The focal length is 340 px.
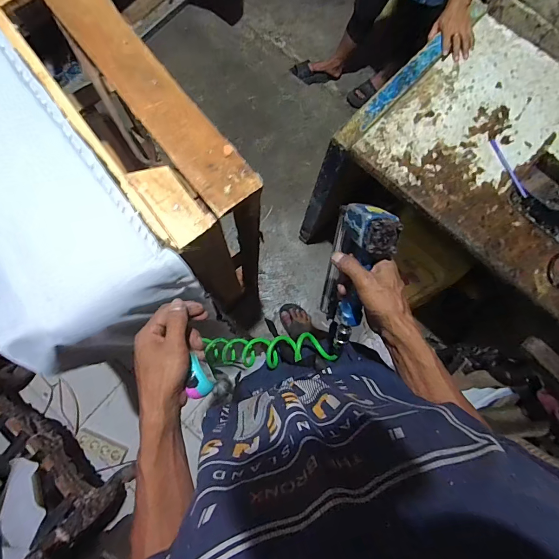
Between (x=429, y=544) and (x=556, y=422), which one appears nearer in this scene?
(x=429, y=544)

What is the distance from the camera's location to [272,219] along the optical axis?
59.04 inches

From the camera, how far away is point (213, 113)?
155.8 cm

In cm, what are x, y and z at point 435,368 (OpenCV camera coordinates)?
(18.5, 10.6, 41.8)

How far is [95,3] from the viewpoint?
52.4cm

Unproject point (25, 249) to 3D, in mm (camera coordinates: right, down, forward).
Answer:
(-333, -40, 440)

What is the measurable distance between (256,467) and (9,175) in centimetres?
49.1

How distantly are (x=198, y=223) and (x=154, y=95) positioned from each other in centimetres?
21.3

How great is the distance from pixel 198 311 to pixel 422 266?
0.852m

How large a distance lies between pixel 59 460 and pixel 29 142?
951 mm

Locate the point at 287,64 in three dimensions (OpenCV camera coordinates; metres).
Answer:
(0.038, -1.109, 1.734)

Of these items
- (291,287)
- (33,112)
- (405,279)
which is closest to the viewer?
(33,112)

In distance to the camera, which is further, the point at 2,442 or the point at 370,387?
the point at 2,442

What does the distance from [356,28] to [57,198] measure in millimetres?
1541

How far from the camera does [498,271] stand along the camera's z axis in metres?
0.773

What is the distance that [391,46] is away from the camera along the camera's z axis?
1469 mm

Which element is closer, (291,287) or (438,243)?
(438,243)

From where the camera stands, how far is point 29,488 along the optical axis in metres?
1.006

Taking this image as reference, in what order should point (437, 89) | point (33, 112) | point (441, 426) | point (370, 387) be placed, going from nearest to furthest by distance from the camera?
point (441, 426)
point (370, 387)
point (33, 112)
point (437, 89)

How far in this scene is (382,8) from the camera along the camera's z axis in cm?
136.7

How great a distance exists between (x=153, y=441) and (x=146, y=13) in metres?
1.875

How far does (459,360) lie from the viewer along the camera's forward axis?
111.4cm

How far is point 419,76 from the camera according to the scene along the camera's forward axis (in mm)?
848
